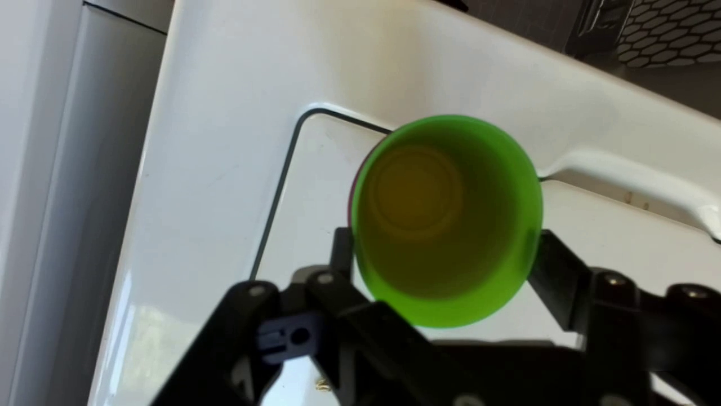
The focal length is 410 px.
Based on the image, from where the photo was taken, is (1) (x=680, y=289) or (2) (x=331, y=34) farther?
(2) (x=331, y=34)

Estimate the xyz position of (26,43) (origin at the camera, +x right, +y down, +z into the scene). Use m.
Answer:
(-0.190, -0.090, 0.233)

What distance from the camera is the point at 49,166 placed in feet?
0.909

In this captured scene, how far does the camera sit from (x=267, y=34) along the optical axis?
0.813 feet

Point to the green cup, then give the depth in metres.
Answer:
(447, 225), 0.239 metres

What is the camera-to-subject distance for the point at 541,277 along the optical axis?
5.87 inches

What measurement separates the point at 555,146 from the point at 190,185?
24.9 centimetres

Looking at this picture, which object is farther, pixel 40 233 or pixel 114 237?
pixel 114 237

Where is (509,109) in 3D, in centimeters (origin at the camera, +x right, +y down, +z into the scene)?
(9.8, -6.4, 27.9)

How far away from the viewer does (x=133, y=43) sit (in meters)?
0.332

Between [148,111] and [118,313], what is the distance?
0.206 meters

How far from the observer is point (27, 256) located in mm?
285

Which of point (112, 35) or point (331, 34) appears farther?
point (112, 35)

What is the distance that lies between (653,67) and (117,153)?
897mm

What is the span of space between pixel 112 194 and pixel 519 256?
367mm

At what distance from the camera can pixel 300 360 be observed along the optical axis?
1.012ft

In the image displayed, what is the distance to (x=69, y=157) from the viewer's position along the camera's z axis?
0.296m

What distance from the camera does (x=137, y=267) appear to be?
0.272 meters
